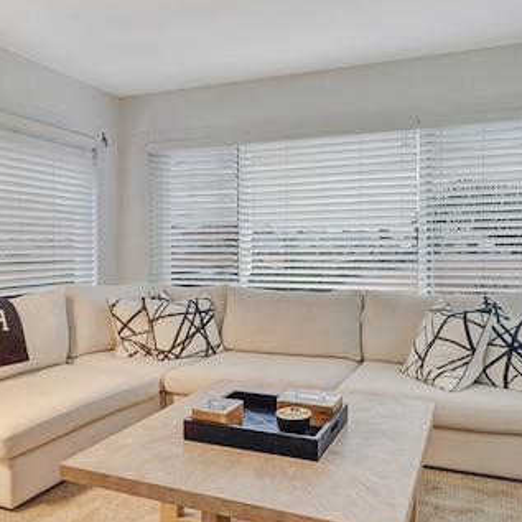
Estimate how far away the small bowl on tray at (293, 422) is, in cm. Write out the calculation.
Edges: (275, 416), (312, 416)
Real size ≈ 11.2 cm
Size in the image = 312 - 275 = 37 px
Focal length ≈ 480 px
Depth = focal length × real size / size in the image = 480 × 11.2 / 37 = 145.3 cm
